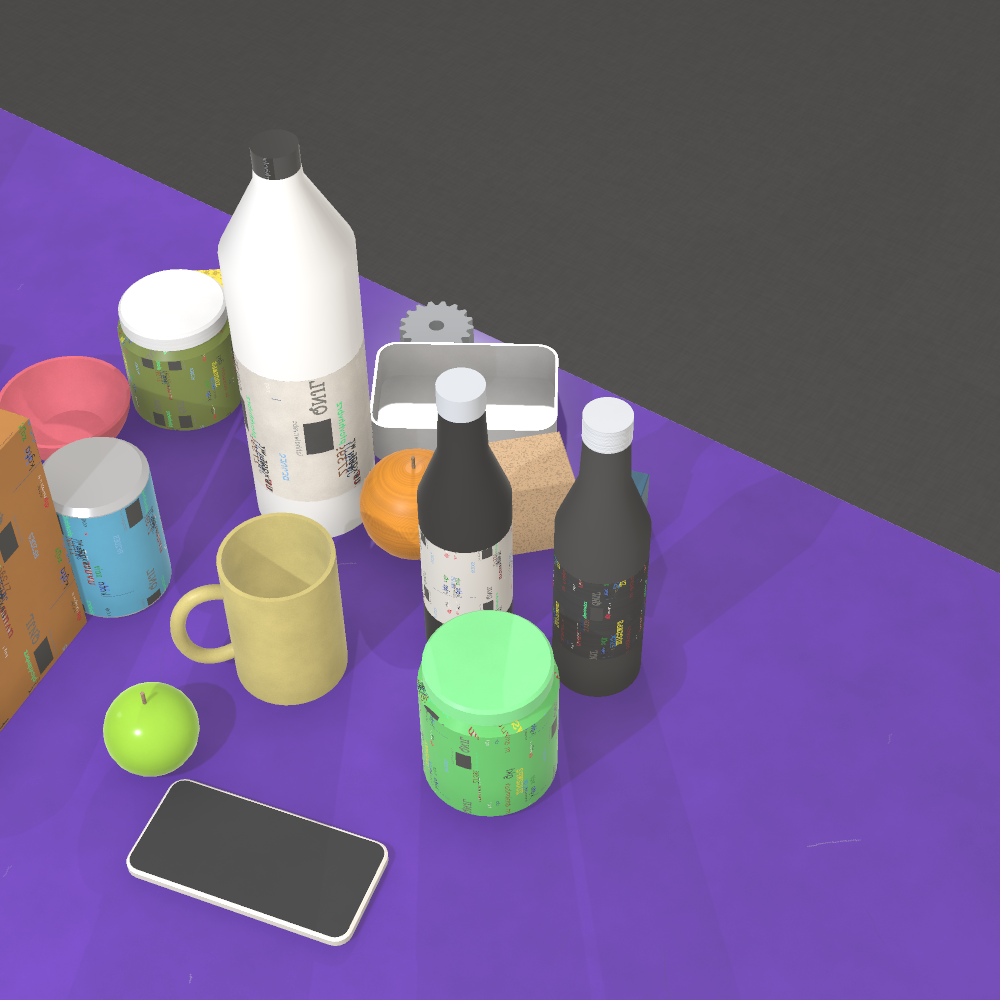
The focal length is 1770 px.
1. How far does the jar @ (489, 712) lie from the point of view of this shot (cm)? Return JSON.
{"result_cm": 103.1}
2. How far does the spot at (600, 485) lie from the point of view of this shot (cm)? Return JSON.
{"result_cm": 104.6}
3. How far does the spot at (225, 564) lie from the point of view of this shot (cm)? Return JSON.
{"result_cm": 113.2}
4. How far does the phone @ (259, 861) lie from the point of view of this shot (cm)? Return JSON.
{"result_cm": 108.0}
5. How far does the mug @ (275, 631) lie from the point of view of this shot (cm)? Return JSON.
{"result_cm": 111.4}
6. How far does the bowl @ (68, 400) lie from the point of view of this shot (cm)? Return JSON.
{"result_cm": 135.9}
